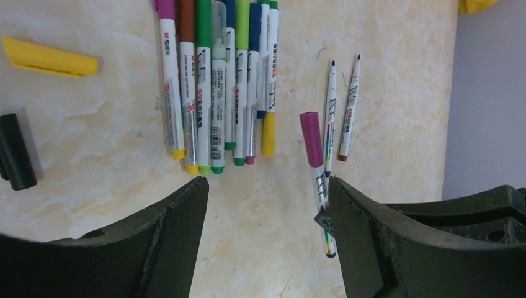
Where does the pen located at <355, 81> sit laterally compared with the fingertips in inches? right: 4.3
Left/right offset of the yellow cap located at <30, 56> with respect to the end effector in inches? left: 5.0
Which side of the fingers is the magenta cap located at <309, 120> on, and how far over in inches? right: 1.1
